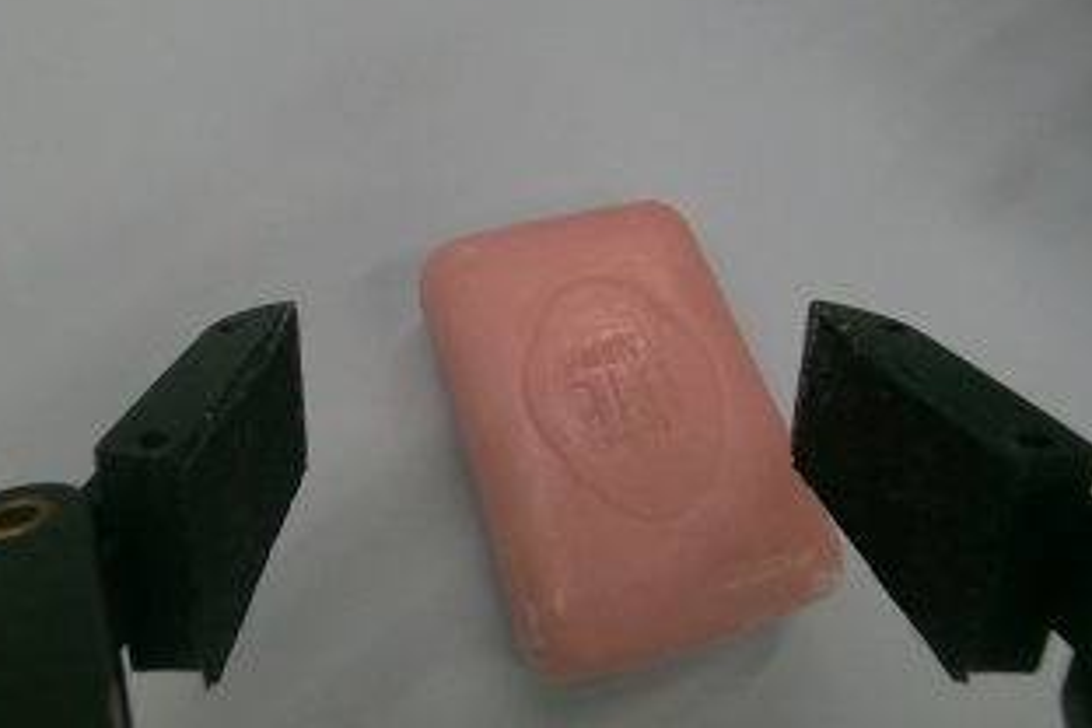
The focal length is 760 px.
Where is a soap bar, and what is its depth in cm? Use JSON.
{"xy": [663, 533], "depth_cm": 11.6}
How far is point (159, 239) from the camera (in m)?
0.167
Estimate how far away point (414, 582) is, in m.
0.138
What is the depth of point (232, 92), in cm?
18.7
